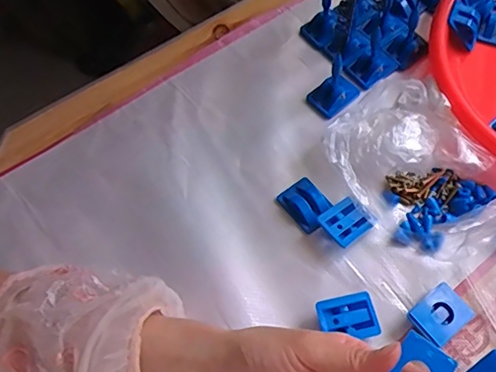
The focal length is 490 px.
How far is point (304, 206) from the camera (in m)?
0.41
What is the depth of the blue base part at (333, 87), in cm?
45.8
